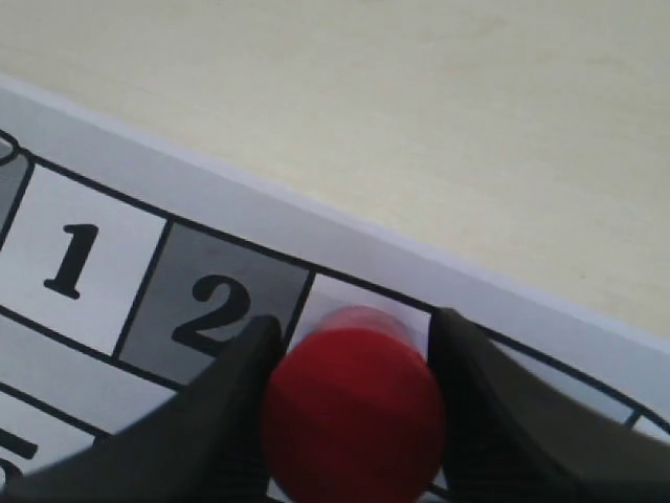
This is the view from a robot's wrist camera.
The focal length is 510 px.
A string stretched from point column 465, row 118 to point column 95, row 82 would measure 11.3 cm.
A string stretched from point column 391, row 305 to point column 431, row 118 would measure 5.6 cm.
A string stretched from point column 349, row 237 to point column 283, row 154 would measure 3.2 cm.
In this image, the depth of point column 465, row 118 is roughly 15.1 cm.
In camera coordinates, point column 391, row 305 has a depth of 14.9 cm.
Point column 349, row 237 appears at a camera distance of 15.2 cm.
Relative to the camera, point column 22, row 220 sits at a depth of 16.0 cm.
